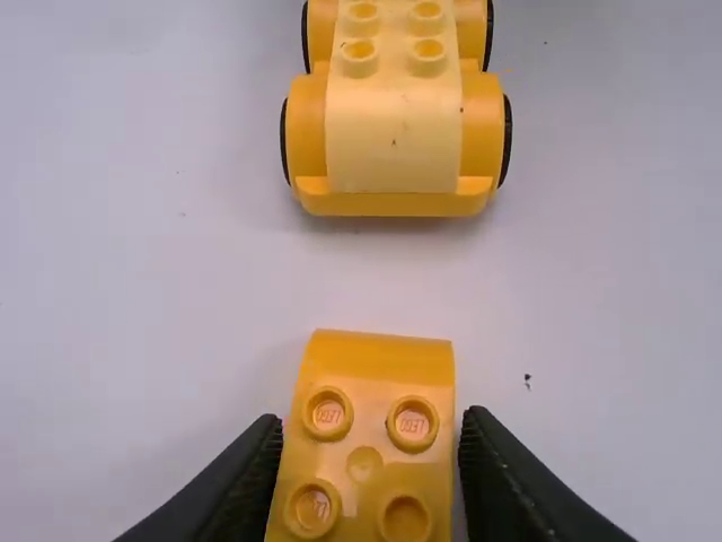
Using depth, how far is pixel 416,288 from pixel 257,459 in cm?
6.2 centimetres

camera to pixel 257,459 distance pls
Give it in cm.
7.4 centimetres

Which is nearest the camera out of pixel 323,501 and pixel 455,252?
pixel 323,501

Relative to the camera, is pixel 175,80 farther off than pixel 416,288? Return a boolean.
true

